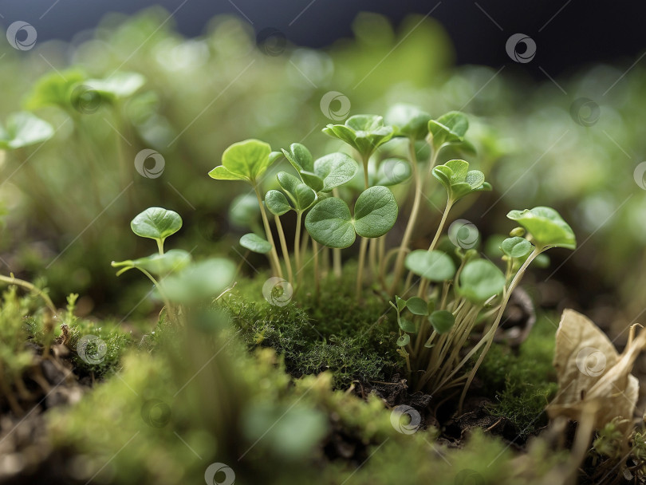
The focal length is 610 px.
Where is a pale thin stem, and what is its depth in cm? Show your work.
Position in the image: (495, 324)
Opposite edges: (458, 407), (535, 247)
Apparent size = sqrt((535 - 458)**2 + (407 - 247)**2) = 178 px
Physical size ~ 2.4 cm
Depth = focal length * physical size / apparent size = 610 * 2.4 / 178 = 8.2 cm
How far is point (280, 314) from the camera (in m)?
0.087
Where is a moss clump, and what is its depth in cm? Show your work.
Position in the image: (321, 329)
Opposite edges: (222, 303), (400, 357)
Apparent size = sqrt((400 - 222)**2 + (357 - 303)**2) = 186 px
Physical size ~ 2.6 cm
Depth = focal length * physical size / apparent size = 610 * 2.6 / 186 = 8.5 cm
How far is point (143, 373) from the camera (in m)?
0.070
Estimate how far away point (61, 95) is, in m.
0.103
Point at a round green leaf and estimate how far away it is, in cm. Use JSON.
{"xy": [159, 262], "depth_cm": 7.3}
